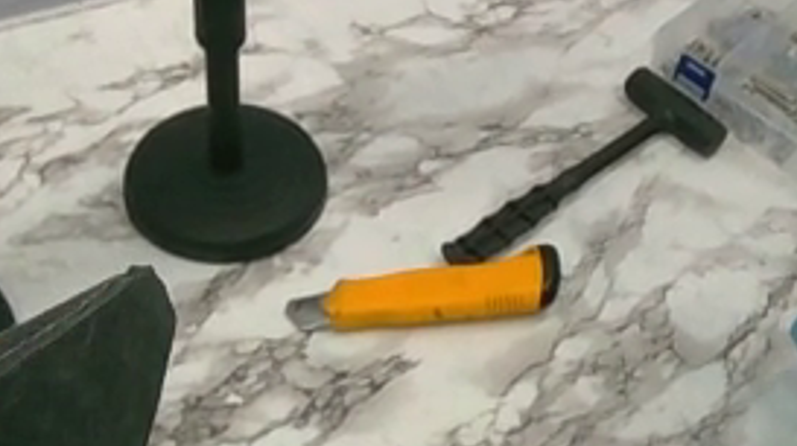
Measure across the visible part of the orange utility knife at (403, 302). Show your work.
Physical span: about 14.1 cm
Edge pixels: (292, 323), (559, 275)
Span in pixels = sqrt((559 - 292)^2 + (323 - 275)^2) = 271 px
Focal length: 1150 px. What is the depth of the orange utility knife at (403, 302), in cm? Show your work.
Distance = focal length * physical span / span in pixels = 1150 * 14.1 / 271 = 59.8 cm
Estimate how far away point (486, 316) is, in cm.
60.6
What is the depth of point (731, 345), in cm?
62.6
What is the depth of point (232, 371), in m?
0.563
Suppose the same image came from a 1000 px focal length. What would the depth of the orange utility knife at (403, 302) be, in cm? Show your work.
Distance = focal length * physical span / span in pixels = 1000 * 14.1 / 271 = 52.0 cm
